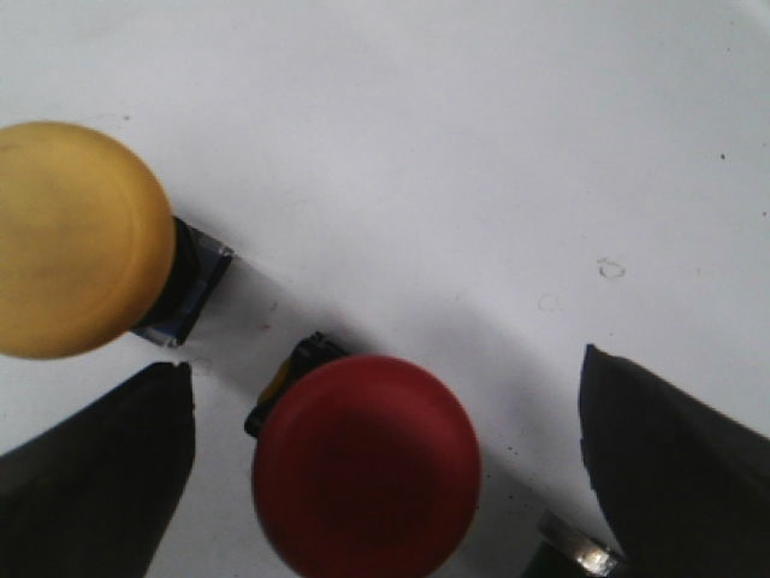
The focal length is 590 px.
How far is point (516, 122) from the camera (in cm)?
19.0
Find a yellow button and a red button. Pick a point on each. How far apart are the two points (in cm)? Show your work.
Yellow button: pixel (87, 222), depth ≈ 9.5 cm
Red button: pixel (367, 463), depth ≈ 9.8 cm
Offset across the image ≈ 6.0 cm
Depth offset = 9.8 - 9.5 = 0.3 cm
Total distance = √(offset across the image² + depth offset²) = √(6.0² + 0.3²) = 6.0 cm
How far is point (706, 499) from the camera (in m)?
0.076
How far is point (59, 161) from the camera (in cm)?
9.5
